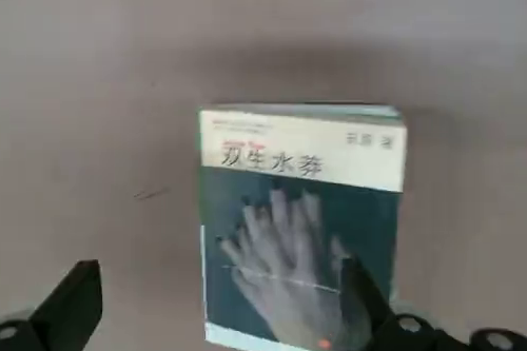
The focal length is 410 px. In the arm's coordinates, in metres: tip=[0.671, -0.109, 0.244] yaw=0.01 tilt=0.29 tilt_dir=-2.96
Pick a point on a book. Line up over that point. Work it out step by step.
Book: at (300, 179)
Going straight down, the gripper lands at: (301, 149)
Error right in the image ≈ 0.000 m
Error up in the image ≈ -0.026 m
Image right, in the arm's axes = (cos(yaw), sin(yaw)) = (cos(0.01), sin(0.01)) = (1.000, 0.010)
Image up, in the arm's axes = (-sin(yaw), cos(yaw)) = (-0.010, 1.000)
Move = error right × image right + error up × image up = 0.000 × (1.000, 0.010) + (-0.026) × (-0.010, 1.000) = (0.000, -0.026) m
Goal = tip + move = (0.671, -0.109) + (0.000, -0.026) = (0.671, -0.135) m
Length of the move = √(0.000² + (-0.026)²) = 0.026 m
Lined up before moving (within 0.02 m)? 0.026 ≥ 0.02, so no
